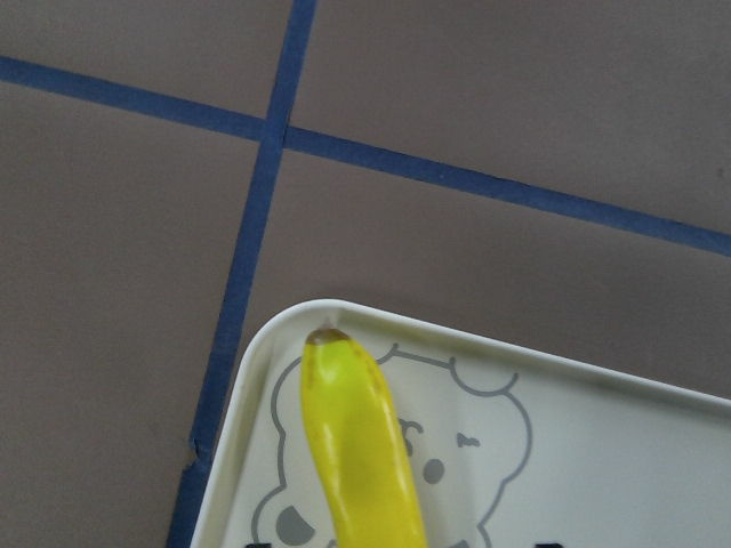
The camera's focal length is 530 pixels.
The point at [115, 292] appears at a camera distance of 21.2 centimeters.
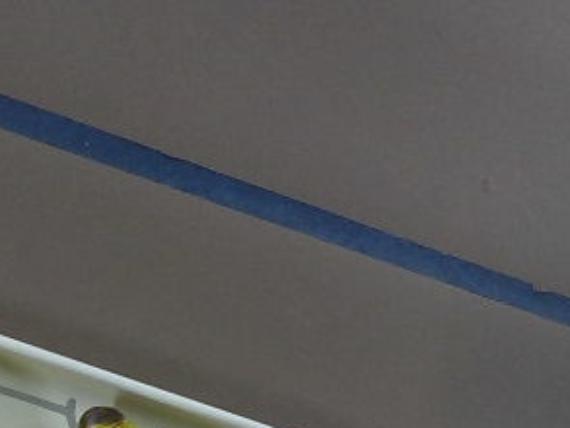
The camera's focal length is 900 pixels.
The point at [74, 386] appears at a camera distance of 27.3 centimeters.
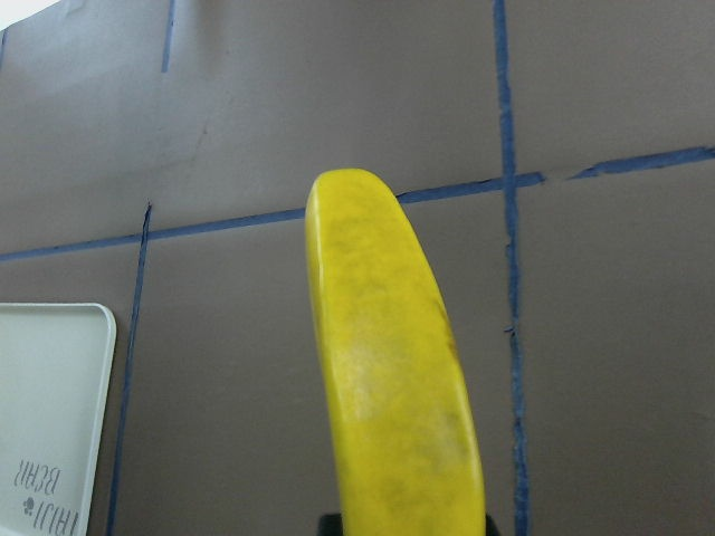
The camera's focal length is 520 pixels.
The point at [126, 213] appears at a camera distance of 60.0 centimeters.
